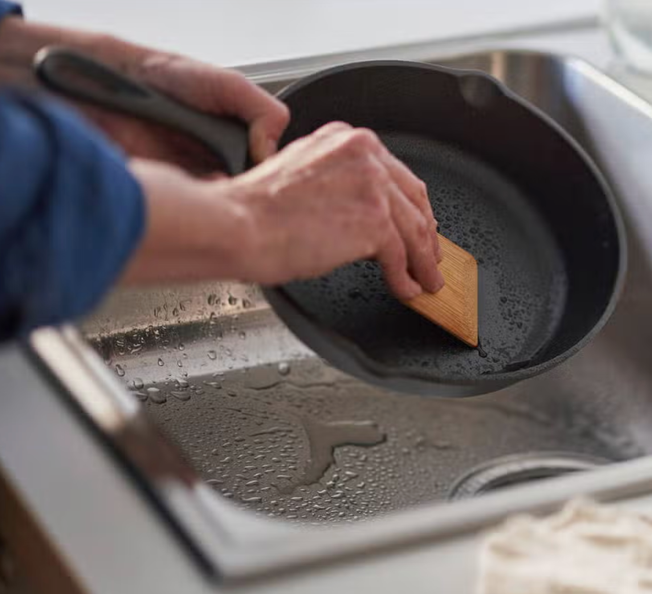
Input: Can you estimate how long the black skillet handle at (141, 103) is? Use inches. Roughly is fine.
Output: 5in.
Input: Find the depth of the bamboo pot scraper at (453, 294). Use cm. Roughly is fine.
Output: 97cm.
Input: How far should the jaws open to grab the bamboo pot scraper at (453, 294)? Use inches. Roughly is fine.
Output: 2in.
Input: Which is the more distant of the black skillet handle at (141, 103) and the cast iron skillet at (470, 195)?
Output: The cast iron skillet.
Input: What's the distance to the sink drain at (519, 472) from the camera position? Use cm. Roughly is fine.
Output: 107cm.
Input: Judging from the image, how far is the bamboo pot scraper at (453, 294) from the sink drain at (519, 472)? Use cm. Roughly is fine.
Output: 16cm.
